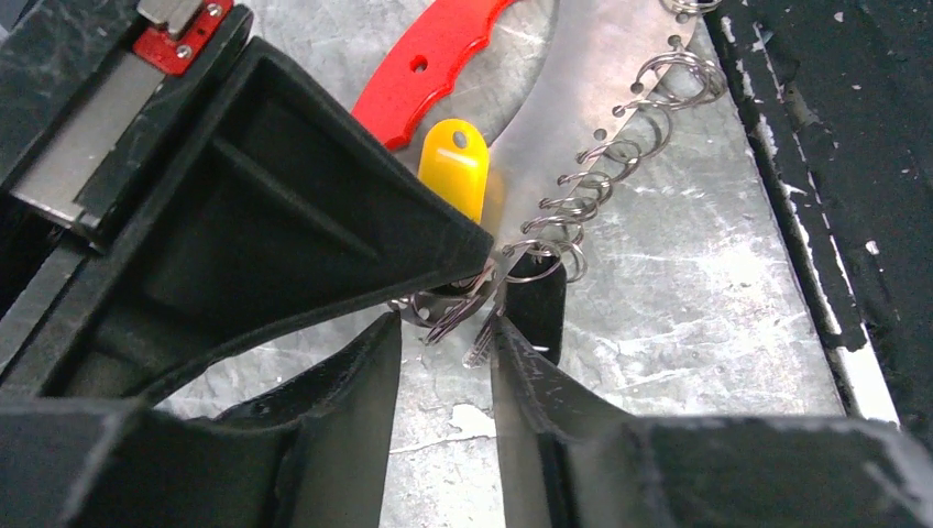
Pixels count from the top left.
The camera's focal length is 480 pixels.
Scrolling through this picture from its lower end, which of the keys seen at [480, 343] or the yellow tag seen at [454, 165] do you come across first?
The keys.

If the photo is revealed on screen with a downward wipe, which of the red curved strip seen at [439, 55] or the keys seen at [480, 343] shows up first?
The red curved strip.

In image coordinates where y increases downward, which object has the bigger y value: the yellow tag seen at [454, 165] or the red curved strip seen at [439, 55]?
The yellow tag.

